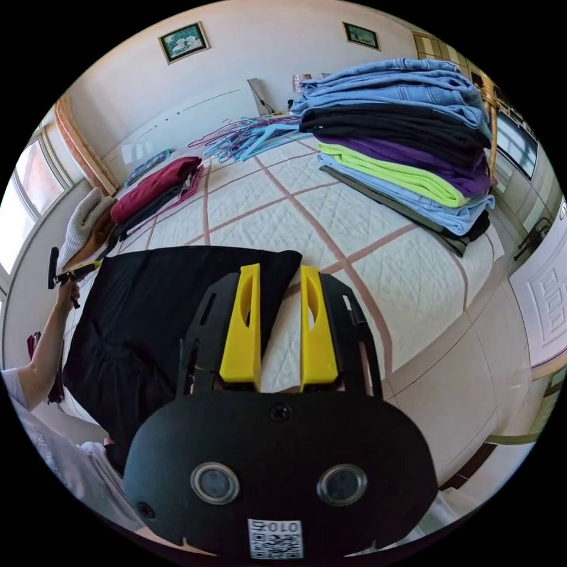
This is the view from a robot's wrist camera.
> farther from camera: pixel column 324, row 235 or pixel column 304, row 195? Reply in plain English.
Out of pixel column 324, row 235 and pixel column 304, row 195, the one further from the camera is pixel column 304, row 195.
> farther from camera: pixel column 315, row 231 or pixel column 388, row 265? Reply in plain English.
Out of pixel column 315, row 231 and pixel column 388, row 265, the one further from the camera is pixel column 315, row 231.
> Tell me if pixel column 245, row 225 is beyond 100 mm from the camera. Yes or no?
Yes
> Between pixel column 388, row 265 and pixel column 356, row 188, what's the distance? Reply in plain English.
The vector from pixel column 388, row 265 to pixel column 356, row 188 has a length of 197 mm.
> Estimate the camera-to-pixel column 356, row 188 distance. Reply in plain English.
Pixel column 356, row 188 lies at roughly 287 mm from the camera.
